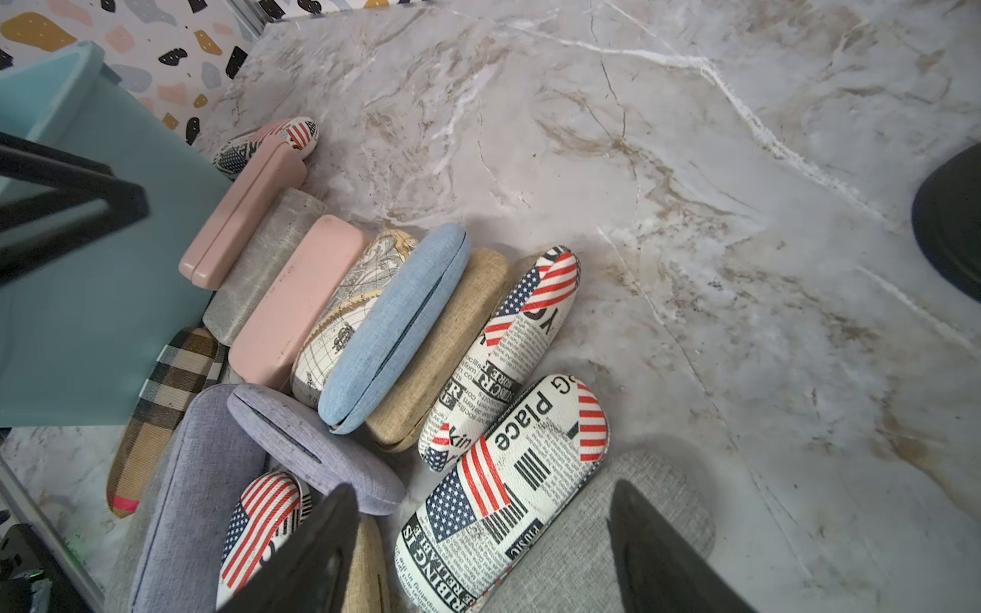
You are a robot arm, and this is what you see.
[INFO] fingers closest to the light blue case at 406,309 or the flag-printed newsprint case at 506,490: flag-printed newsprint case
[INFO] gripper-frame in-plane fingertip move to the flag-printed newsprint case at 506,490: 1.2 cm right / 9.5 cm down
